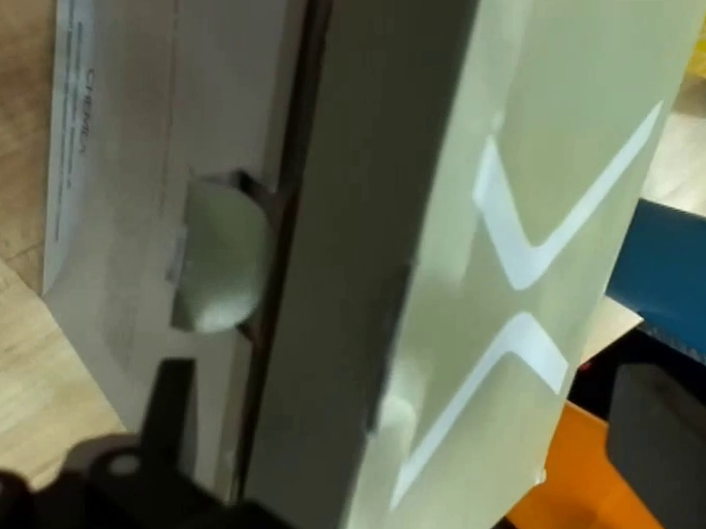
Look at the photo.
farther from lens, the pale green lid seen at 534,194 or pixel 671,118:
pixel 671,118
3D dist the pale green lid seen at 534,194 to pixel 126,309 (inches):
5
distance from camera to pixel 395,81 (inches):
5
